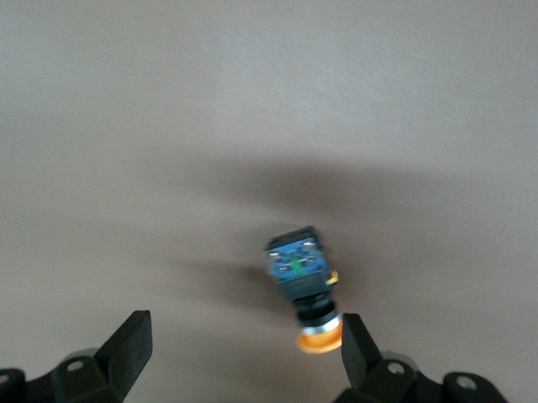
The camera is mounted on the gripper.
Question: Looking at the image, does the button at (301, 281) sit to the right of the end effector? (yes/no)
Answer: Yes.

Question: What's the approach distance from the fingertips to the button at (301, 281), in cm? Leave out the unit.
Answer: 5.1

